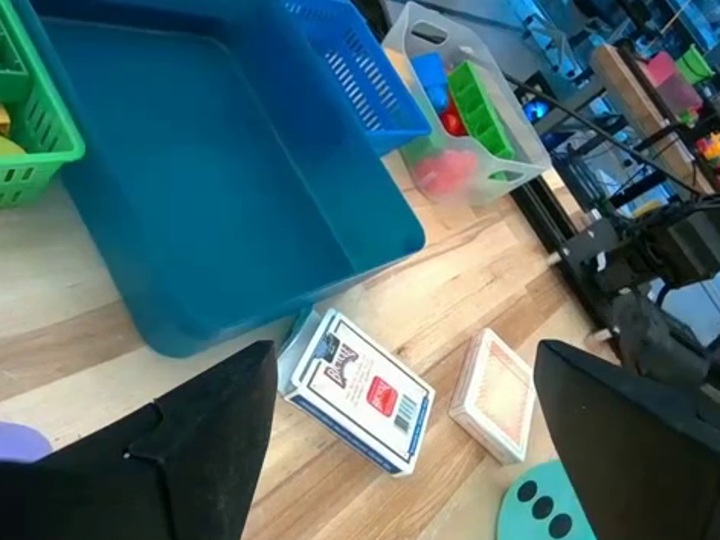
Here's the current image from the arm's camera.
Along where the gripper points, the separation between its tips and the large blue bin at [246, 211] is 24.1 centimeters.
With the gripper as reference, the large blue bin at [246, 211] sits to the left.
